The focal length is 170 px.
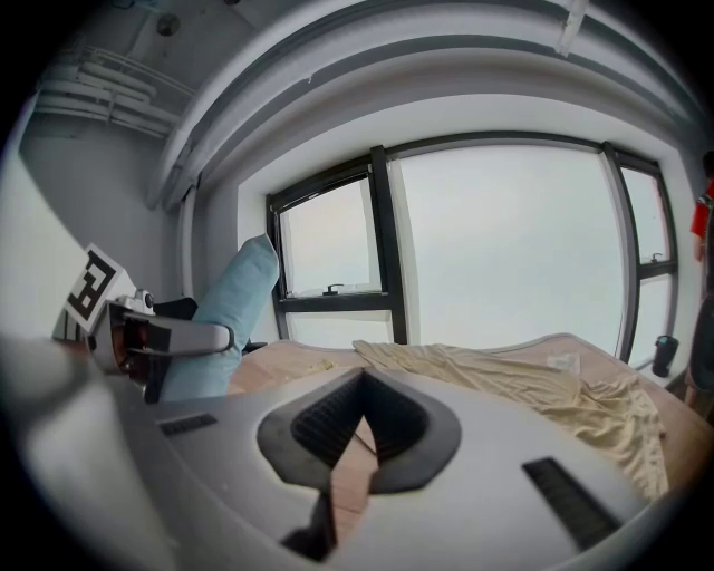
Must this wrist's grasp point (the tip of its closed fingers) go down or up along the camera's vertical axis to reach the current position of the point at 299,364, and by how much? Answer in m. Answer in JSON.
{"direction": "down", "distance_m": 0.256}

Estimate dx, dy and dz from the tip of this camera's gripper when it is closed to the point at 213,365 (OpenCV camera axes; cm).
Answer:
(-12.3, 2.1, 0.7)

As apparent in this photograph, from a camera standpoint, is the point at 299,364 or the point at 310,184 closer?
the point at 299,364

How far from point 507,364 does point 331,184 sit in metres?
1.234

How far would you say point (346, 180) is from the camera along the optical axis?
95.8cm

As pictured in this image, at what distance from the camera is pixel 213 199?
3.723 feet

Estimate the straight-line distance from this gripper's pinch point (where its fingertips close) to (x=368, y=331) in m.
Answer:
0.953

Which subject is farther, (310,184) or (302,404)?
(310,184)

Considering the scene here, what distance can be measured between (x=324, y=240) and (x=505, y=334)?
1.255m

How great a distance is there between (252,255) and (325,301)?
0.936 metres

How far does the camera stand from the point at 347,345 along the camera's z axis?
109.1 centimetres

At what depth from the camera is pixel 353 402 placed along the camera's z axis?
8.8 cm

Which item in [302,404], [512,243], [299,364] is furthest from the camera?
[512,243]

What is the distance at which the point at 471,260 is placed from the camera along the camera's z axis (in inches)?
31.22

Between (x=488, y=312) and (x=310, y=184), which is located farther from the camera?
(x=310, y=184)

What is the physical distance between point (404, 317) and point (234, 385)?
793 millimetres

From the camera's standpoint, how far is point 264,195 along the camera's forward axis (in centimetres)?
117.1

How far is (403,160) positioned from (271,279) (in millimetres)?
1083

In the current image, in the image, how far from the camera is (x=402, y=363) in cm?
48.8

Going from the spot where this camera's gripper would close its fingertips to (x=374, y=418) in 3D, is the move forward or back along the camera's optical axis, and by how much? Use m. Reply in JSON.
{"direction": "back", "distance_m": 0.020}

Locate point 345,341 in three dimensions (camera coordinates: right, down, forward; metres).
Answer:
(-0.099, 0.398, 1.094)

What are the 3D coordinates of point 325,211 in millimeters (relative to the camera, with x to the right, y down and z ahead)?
(-238, -490, 1090)

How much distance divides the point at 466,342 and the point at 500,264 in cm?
46.3

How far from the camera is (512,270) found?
0.710 m

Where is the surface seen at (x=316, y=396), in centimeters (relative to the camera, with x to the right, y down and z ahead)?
(-2.1, 5.4, 6.9)

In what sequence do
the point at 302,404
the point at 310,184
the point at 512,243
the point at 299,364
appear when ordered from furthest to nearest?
the point at 310,184, the point at 512,243, the point at 299,364, the point at 302,404

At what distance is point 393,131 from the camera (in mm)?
705
